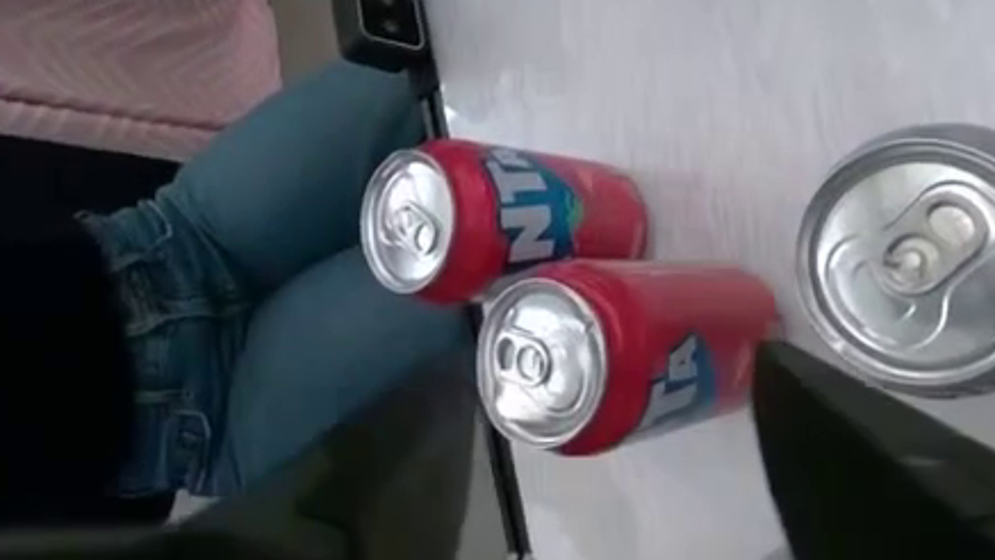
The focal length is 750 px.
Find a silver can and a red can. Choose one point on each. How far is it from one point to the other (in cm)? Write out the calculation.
Silver can: at (948, 226), depth: about 15.9 cm
Red can: at (618, 340), depth: about 22.0 cm
Difference across the image: about 7.3 cm
Depth difference = 22.0 - 15.9 = 6.1 cm
Total distance = sqrt(difference across the image^2 + depth difference^2) = sqrt(7.3^2 + 6.1^2) = 9.5 cm
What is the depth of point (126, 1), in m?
1.866
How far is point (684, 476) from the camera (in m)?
0.340
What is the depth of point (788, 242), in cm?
31.0
